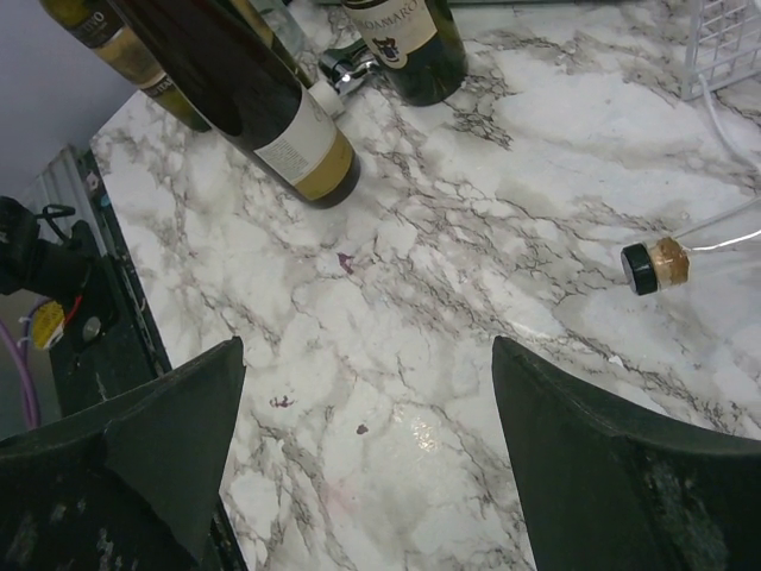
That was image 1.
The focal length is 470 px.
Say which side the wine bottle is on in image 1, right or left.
right
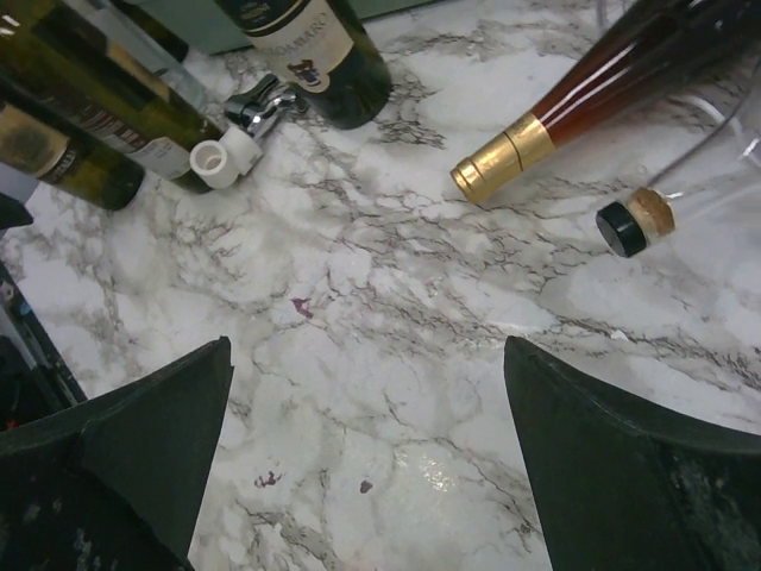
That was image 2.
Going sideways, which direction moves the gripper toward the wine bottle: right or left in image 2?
left
